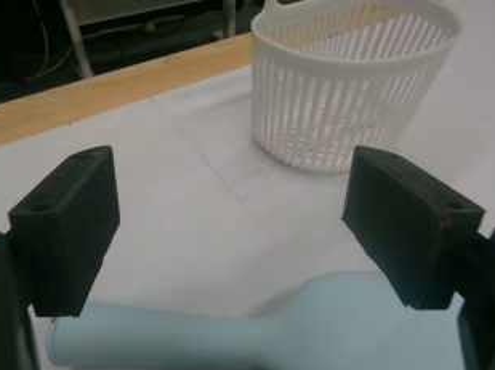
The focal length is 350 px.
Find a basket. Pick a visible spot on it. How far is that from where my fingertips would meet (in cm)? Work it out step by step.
Where the fingertips would meet: pixel (231, 177), depth ≈ 10.8 cm
Basket: pixel (322, 84), depth ≈ 20.2 cm
Forward = object depth − fingertip depth = 20.2 − 10.8 = 9.4 cm
Right of the fingertips ≈ 5.7 cm
Down from the fingertips ≈ -5.8 cm
Distance = √(forward² + right² + down²) = √(9.4² + 5.7² + (-5.8)²) = 12.4 cm
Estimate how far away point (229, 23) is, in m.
1.618
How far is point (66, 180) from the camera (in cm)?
8.6
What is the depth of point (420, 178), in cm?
8.8
